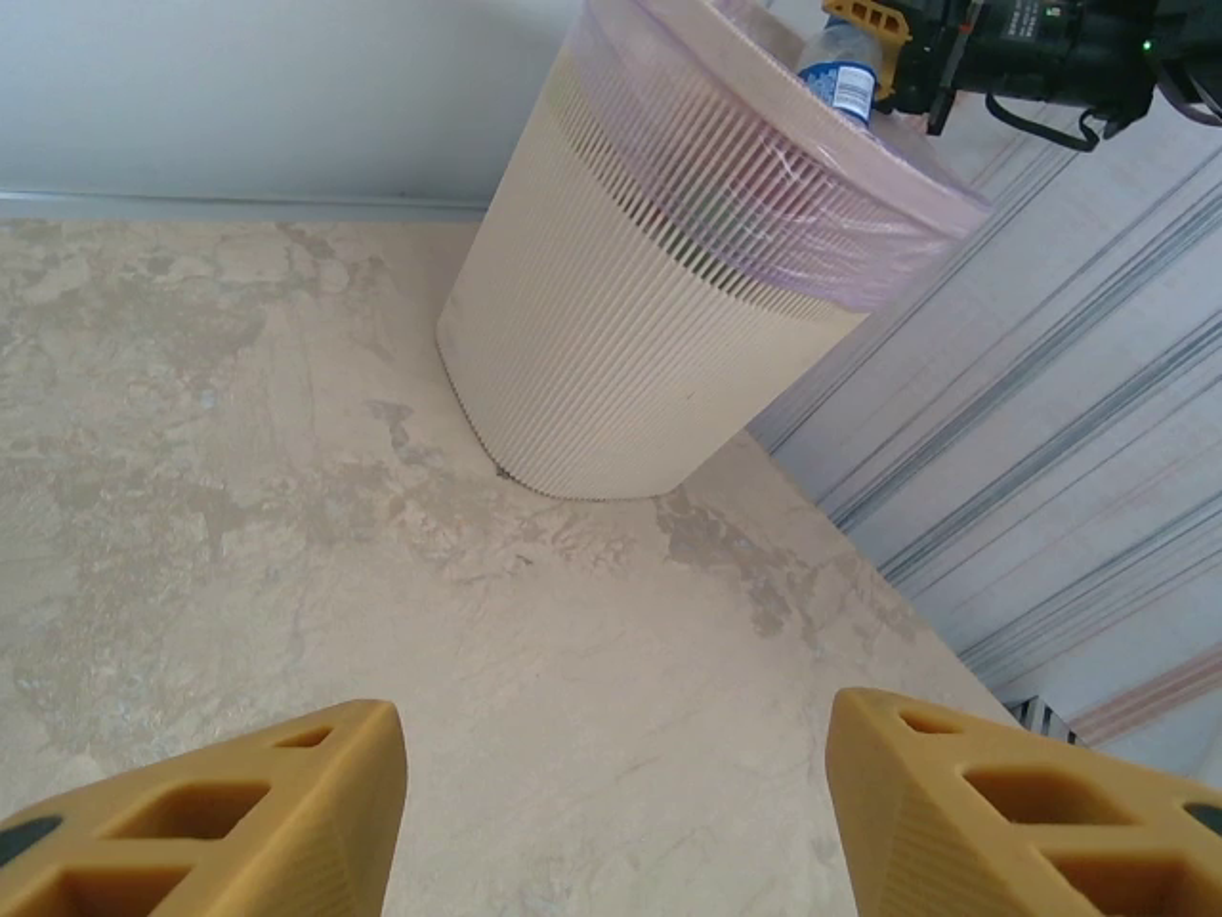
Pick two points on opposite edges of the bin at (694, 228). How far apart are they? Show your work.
Real span: about 22.9 cm
Edges: (527, 122), (788, 383)
Apparent span = sqrt((788 - 527)^2 + (383 - 122)^2) = 369 px
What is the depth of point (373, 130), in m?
0.686
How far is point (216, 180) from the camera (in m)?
0.616
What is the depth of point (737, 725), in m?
0.482
